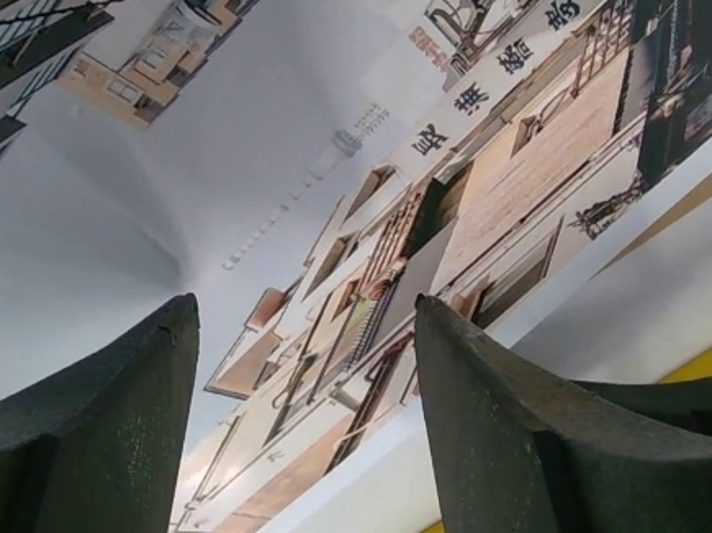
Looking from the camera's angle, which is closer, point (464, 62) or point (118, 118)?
point (118, 118)

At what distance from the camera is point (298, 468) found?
0.242 m

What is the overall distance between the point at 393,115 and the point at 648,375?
0.245m

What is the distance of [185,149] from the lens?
129mm

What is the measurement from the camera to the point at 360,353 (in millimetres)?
207

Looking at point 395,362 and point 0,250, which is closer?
point 0,250

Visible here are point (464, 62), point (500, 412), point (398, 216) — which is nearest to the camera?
point (500, 412)

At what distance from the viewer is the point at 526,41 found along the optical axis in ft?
0.475

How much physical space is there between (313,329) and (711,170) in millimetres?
138

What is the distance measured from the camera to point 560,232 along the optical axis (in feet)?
0.666

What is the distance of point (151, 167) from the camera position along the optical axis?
128mm

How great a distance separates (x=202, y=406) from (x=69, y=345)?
0.051 metres

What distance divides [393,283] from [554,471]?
0.121m

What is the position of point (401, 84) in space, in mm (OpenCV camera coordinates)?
(10, -40, 139)

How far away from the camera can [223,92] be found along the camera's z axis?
0.406 feet

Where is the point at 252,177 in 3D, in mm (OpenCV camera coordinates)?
(-23, -20, 141)

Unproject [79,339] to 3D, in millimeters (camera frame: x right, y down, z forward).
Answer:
(-68, 18, 154)

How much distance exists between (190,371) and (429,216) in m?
0.074

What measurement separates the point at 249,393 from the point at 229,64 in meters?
0.110

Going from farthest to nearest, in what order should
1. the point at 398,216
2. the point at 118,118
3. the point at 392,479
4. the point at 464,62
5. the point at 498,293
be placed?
the point at 392,479 > the point at 498,293 > the point at 398,216 > the point at 464,62 > the point at 118,118

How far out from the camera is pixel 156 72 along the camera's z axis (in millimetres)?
115

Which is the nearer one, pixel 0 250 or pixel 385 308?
pixel 0 250

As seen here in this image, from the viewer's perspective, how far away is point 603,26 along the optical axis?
0.495 feet
